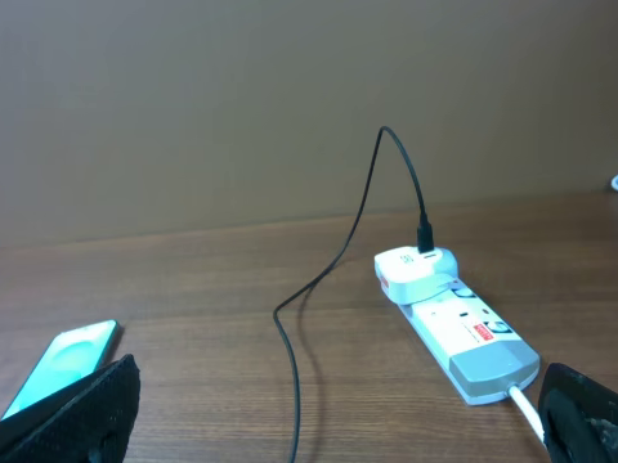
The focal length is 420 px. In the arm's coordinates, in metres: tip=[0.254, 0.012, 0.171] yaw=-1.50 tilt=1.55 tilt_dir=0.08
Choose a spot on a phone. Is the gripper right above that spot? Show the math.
Phone: pixel (74, 358)
Where the gripper would land: below the picture
Error right in the picture ~ -0.289 m
Error up in the picture ~ 0.236 m
Picture right, in the arm's axes = (cos(yaw), sin(yaw)) = (cos(-1.50), sin(-1.50)) = (0.071, -0.997)
Picture up, in the arm's axes = (-sin(yaw), cos(yaw)) = (0.997, 0.071)
Move = error right * picture right + error up * picture up = -0.289 * (0.071, -0.997) + 0.236 * (0.997, 0.071) = (0.215, 0.305) m
Target = tip + move = (0.254, 0.012) + (0.215, 0.305) = (0.469, 0.317) m
Length of the move = sqrt(0.215**2 + 0.305**2) = 0.373 m
Lined up (within 0.02 m)? 0.373 >= 0.02, so no
